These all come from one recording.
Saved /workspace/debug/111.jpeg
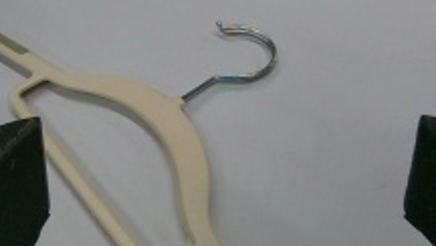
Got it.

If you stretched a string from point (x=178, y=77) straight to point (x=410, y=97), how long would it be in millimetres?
135 mm
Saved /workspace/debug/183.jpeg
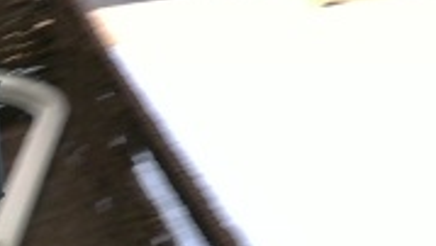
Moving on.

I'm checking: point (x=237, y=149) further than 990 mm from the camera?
No
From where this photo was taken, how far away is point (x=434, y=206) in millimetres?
399 mm
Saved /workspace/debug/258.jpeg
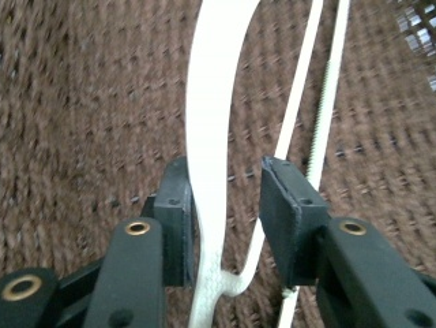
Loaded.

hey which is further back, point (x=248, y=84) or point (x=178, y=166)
Point (x=248, y=84)
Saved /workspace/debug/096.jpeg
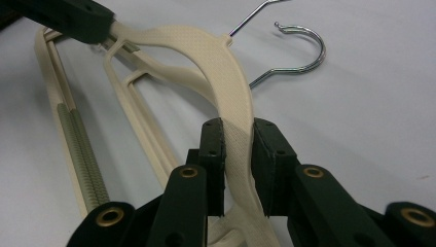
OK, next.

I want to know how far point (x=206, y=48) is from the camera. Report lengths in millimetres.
108 mm
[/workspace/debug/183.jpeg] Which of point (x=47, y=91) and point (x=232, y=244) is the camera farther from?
Point (x=47, y=91)
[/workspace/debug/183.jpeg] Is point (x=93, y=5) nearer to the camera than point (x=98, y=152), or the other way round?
Point (x=98, y=152)
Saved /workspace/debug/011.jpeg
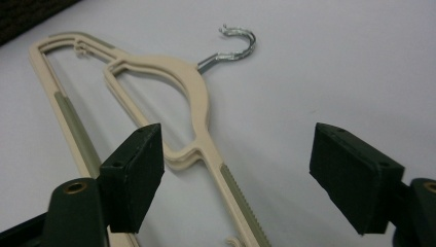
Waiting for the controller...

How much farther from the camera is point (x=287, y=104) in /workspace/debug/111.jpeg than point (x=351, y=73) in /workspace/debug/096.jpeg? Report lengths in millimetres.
96 mm
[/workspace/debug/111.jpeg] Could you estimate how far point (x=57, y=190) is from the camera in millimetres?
219 mm
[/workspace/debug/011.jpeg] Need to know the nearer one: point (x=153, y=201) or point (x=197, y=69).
Point (x=153, y=201)
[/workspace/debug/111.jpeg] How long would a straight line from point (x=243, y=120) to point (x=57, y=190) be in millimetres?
106 mm
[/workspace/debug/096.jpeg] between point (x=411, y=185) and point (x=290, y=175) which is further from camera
Point (x=411, y=185)
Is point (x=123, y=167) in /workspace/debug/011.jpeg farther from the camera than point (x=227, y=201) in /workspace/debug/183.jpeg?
No
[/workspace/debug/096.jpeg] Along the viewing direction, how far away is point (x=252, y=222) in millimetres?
99 mm
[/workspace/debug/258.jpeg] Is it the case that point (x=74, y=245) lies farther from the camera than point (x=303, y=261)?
Yes
